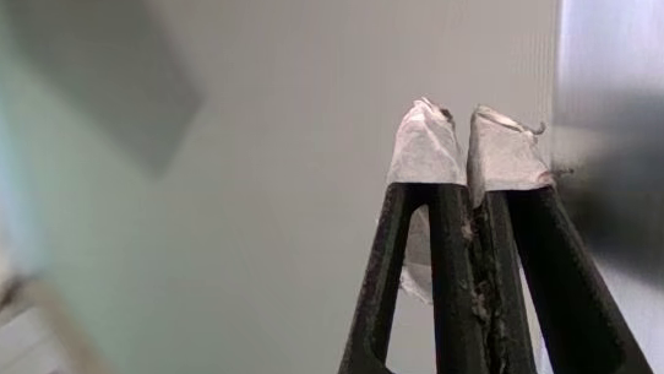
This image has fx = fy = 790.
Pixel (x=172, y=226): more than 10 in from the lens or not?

yes

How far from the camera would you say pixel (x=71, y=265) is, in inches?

approx. 25.0 in

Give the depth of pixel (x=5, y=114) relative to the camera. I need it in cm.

approx. 61.0 cm

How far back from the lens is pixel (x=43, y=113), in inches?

approx. 22.0 in

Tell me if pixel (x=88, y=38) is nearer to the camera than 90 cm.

yes

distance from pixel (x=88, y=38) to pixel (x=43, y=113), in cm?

approx. 11.3 cm

